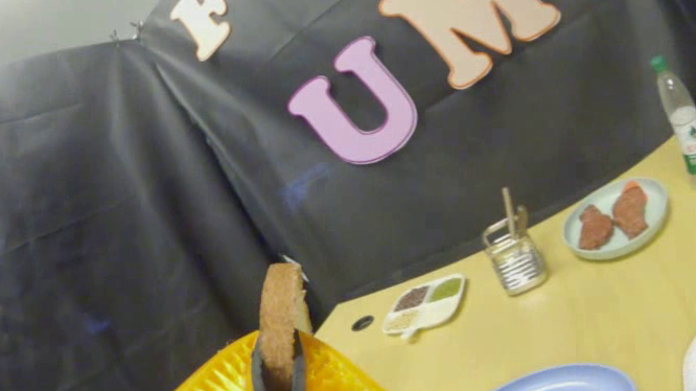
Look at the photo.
If I'm looking through this camera, how far away is the metal holder near [515, 258]?
a) 23.0 cm b) 10.9 cm c) 48.7 cm
c)
Depth reading at the spot at pixel [41, 56]?
a) 71.7 cm b) 206.4 cm c) 121.7 cm d) 42.3 cm
a)
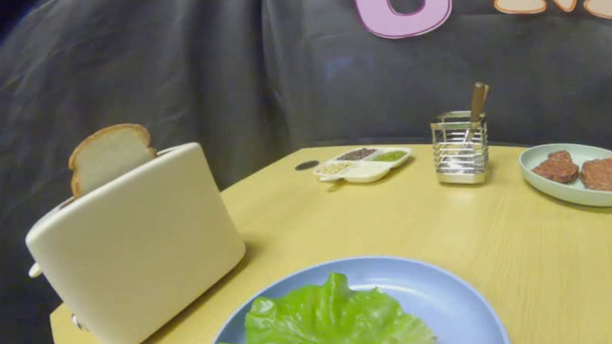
If I'm looking through this camera, how far away is the small divided condiment dish near [363, 162]?
a) 103.0 cm b) 55.4 cm
b)
Depth reading at the wooden table near [592, 268]?
a) 1.9 cm b) 8.0 cm c) 3.8 cm d) 16.5 cm
d)
